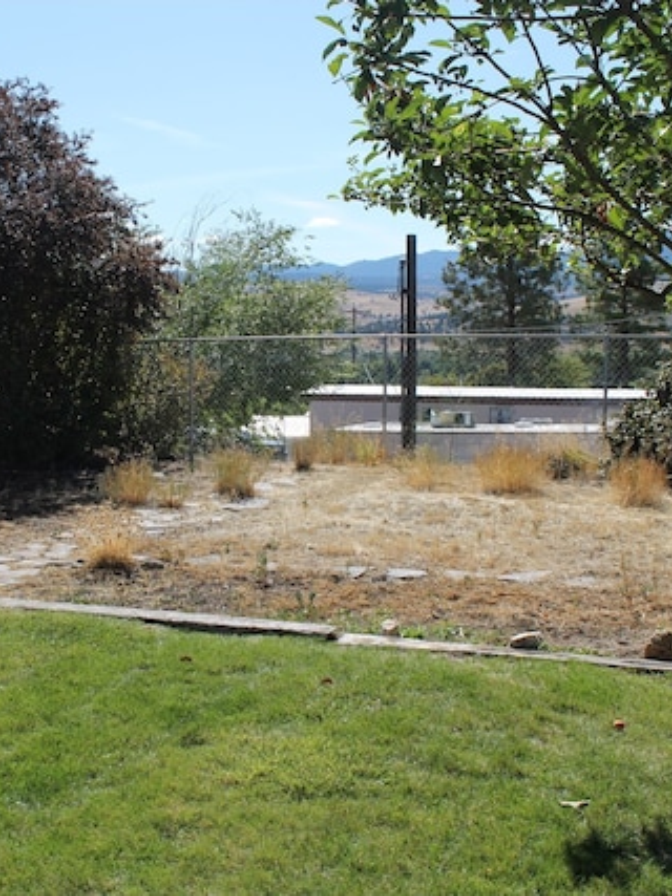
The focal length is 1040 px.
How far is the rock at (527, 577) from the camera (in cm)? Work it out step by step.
Edges: (497, 579), (549, 574)
True size: about 35.6 cm
Apparent size = sqrt((549 - 497)^2 + (579 - 574)^2) = 52 px
Depth = focal length * true size / apparent size = 1040 * 35.6 / 52 = 712.0 cm
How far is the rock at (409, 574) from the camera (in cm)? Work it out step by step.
Edges: (385, 574), (427, 574)
True size: about 28.0 cm
Apparent size = 427 - 385 = 42 px
Depth = focal length * true size / apparent size = 1040 * 28.0 / 42 = 693.3 cm
